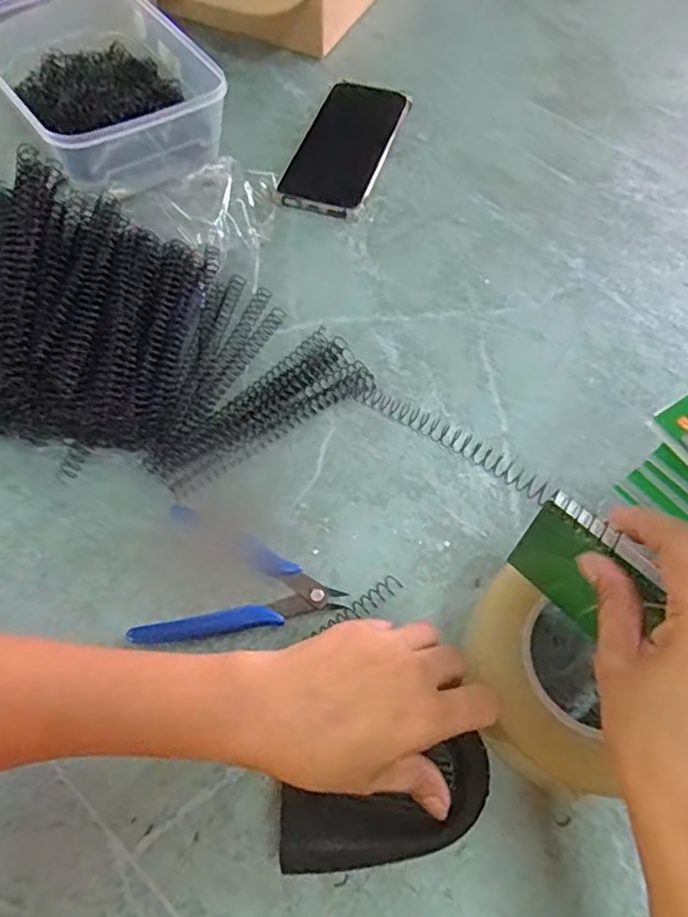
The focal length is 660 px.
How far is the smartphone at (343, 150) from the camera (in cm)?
59.4
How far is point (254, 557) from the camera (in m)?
0.401
